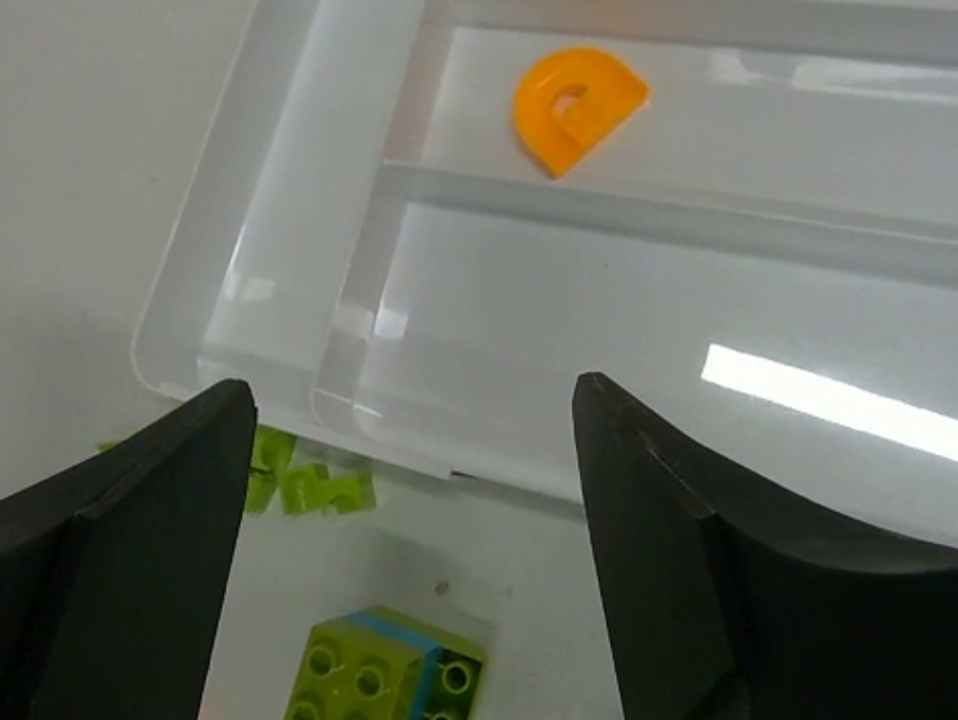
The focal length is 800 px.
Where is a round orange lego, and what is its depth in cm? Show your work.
Pixel: (579, 94)
Edges: (524, 141), (618, 59)
Apparent size = sqrt((618 - 524)**2 + (141 - 59)**2) = 125 px
Actual size ~ 4.8 cm
Distance from the camera = focal length * actual size / apparent size = 800 * 4.8 / 125 = 30.7 cm
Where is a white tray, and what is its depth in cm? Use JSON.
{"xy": [821, 253], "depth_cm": 27.6}
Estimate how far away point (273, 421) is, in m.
0.275
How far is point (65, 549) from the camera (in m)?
0.077
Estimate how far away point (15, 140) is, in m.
0.402
